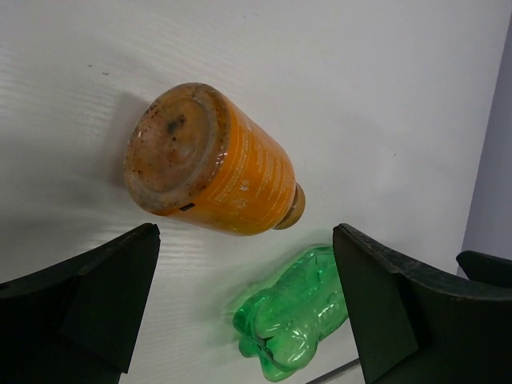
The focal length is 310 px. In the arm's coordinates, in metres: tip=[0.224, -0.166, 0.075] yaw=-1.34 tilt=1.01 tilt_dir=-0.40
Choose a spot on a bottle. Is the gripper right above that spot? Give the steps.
Bottle: pixel (203, 167)
Going straight down, the gripper lands at: (234, 227)
Error right in the picture: about -0.026 m
Error up in the picture: about 0.031 m
Picture right, in the arm's axes = (cos(yaw), sin(yaw)) = (cos(-1.34), sin(-1.34)) = (0.229, -0.973)
Picture up, in the arm's axes = (-sin(yaw), cos(yaw)) = (0.973, 0.229)
Move = error right * picture right + error up * picture up = -0.026 * (0.229, -0.973) + 0.031 * (0.973, 0.229) = (0.024, 0.032) m
Target = tip + move = (0.224, -0.166) + (0.024, 0.032) = (0.248, -0.134) m
Length of the move = sqrt(0.024^2 + 0.032^2) = 0.040 m
Lined up (within 0.02 m)? 0.040 >= 0.02, so no
